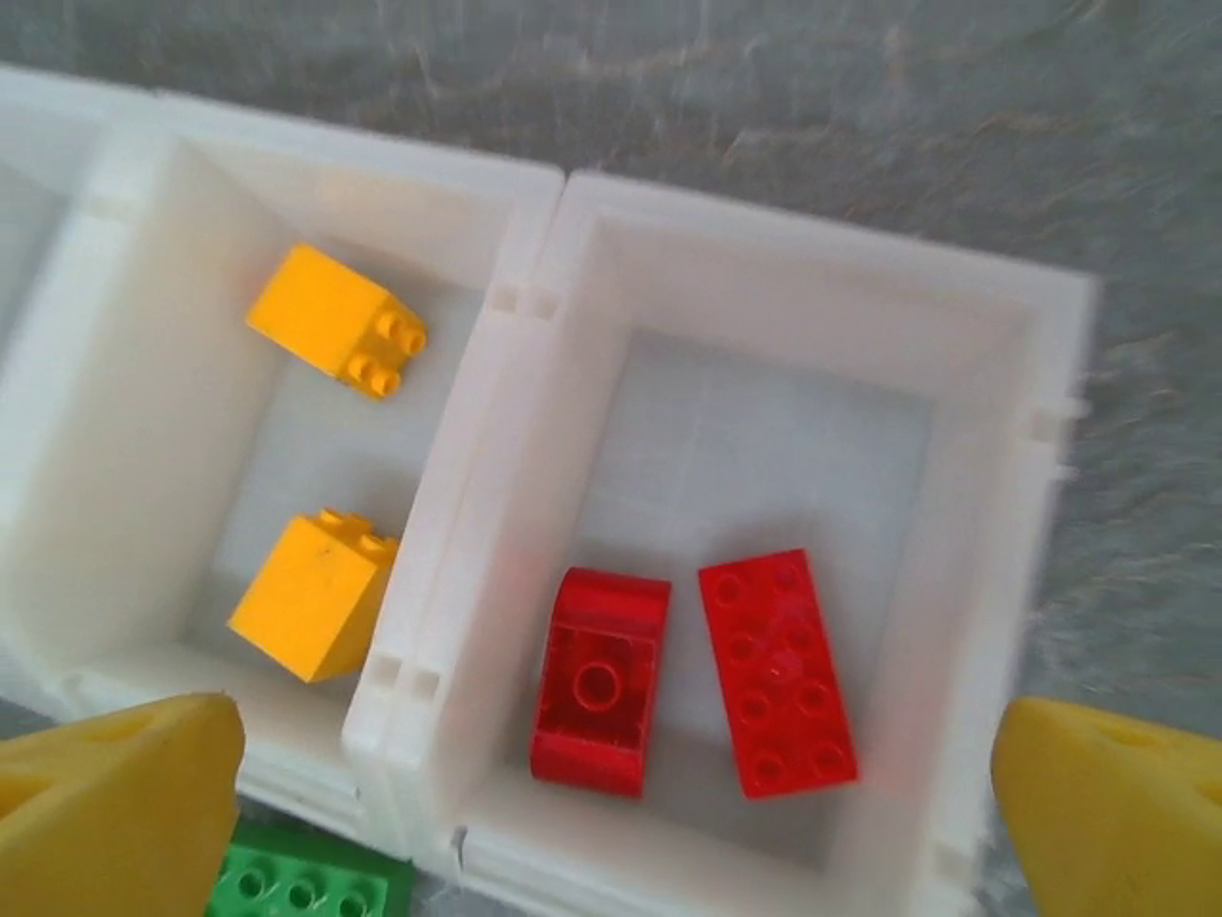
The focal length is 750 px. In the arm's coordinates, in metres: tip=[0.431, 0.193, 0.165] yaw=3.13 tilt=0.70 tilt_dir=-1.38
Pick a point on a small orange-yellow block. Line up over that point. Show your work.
Small orange-yellow block: at (319, 310)
Going straight down, the gripper lands at: (697, 669)
Gap right in the picture: about -0.111 m
Gap up in the picture: about 0.108 m
Picture right, in the arm's axes = (cos(yaw), sin(yaw)) = (cos(3.13), sin(3.13)) = (-1.000, 0.012)
Picture up, in the arm's axes = (-sin(yaw), cos(yaw)) = (-0.012, -1.000)
Move = gap right * picture right + gap up * picture up = -0.111 * (-1.000, 0.012) + 0.108 * (-0.012, -1.000) = (0.110, -0.109) m
New position = tip + move = (0.431, 0.193) + (0.110, -0.109) = (0.541, 0.084) m
Distance to move = sqrt(0.110^2 + (-0.109)^2) = 0.155 m
Lined up before moving (within 0.02 m)? 0.155 >= 0.02, so no
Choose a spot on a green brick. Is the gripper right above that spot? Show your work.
Green brick: at (277, 870)
Going straight down, the gripper lands at: (697, 669)
Gap right in the picture: about -0.123 m
Gap up in the picture: about -0.058 m
Picture right, in the arm's axes = (cos(yaw), sin(yaw)) = (cos(3.13), sin(3.13)) = (-1.000, 0.012)
Picture up, in the arm's axes = (-sin(yaw), cos(yaw)) = (-0.012, -1.000)
Move = gap right * picture right + gap up * picture up = -0.123 * (-1.000, 0.012) + (-0.058) * (-0.012, -1.000) = (0.124, 0.057) m
New position = tip + move = (0.431, 0.193) + (0.124, 0.057) = (0.555, 0.250) m
Distance to move = sqrt(0.124^2 + 0.057^2) = 0.136 m
Lined up (within 0.02 m)? 0.136 >= 0.02, so no
